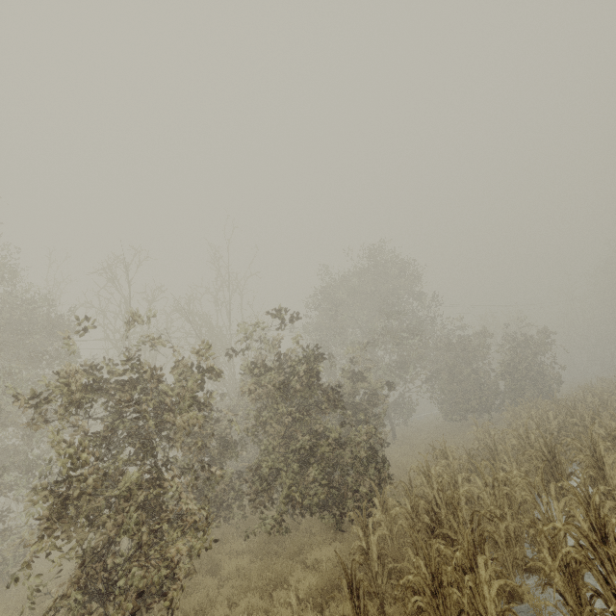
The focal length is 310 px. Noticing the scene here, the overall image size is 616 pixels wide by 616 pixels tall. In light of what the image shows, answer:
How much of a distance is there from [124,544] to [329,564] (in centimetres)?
902

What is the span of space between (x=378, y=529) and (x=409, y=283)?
19.6 meters

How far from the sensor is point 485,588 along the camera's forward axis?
12.0 feet

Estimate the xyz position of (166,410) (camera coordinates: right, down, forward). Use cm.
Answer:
(-276, 201, 604)

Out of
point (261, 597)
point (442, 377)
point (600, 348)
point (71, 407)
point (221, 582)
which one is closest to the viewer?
point (71, 407)

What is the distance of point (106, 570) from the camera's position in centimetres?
482

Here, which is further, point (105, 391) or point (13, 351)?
point (13, 351)

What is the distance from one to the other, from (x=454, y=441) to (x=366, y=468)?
9632mm

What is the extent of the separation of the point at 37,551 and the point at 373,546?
18.0ft

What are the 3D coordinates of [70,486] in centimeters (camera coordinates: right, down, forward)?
(-369, 278, 479)

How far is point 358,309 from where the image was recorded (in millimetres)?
23609

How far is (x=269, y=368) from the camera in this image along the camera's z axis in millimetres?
8477

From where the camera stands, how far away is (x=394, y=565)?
541 centimetres

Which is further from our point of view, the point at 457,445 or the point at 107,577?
the point at 457,445

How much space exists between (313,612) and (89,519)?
168 inches

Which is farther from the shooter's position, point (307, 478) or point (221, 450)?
point (221, 450)

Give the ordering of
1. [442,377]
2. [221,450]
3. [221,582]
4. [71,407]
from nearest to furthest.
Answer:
[71,407] → [221,582] → [221,450] → [442,377]

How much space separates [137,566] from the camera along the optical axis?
4887 millimetres

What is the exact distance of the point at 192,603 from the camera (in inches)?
237

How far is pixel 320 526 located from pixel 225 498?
311cm

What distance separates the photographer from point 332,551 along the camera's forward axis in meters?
6.94

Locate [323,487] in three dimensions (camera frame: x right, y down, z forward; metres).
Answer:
(0.46, 5.20, 8.93)

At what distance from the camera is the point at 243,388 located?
25.4 feet
